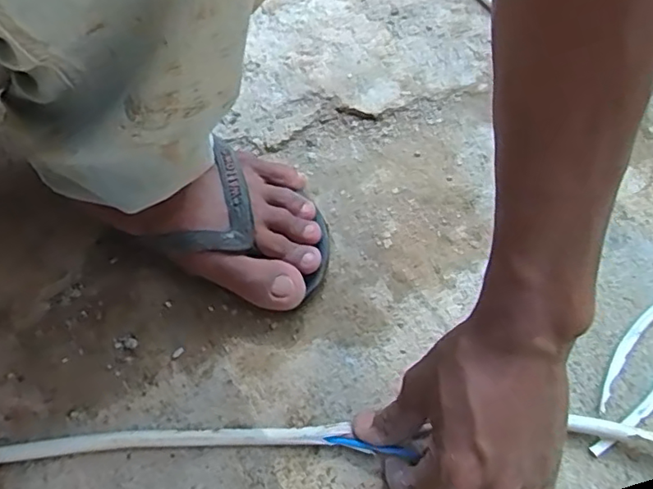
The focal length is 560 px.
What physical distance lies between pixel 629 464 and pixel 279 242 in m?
0.276

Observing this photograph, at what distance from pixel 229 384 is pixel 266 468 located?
0.062m

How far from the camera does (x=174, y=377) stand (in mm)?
401

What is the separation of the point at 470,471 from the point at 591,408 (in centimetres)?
14.2

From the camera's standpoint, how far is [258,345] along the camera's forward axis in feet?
1.344

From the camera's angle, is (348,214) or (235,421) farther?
(348,214)

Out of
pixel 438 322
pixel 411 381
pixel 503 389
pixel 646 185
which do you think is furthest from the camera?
pixel 646 185

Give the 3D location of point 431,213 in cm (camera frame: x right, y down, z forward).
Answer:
(8.5, -2.5, 45.3)

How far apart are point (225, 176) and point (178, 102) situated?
0.661ft

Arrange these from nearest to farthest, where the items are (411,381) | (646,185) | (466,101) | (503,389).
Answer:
(503,389), (411,381), (646,185), (466,101)

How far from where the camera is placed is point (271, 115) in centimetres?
50.6

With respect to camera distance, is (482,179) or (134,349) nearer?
(134,349)

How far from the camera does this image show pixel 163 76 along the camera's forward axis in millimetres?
199

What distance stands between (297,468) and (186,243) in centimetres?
16.8

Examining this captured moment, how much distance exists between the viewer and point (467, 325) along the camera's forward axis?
30.3cm

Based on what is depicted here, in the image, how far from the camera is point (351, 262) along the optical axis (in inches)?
17.16

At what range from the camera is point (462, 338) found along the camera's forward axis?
0.982ft

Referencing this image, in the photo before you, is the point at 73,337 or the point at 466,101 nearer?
the point at 73,337

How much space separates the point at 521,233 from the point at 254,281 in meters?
0.197

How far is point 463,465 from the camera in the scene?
279 mm

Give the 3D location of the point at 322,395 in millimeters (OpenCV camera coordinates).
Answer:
(-3, 105, 389)

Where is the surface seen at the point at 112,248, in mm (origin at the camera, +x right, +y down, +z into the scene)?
(-169, 3, 454)

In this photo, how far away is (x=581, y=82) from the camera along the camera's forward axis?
0.227 m
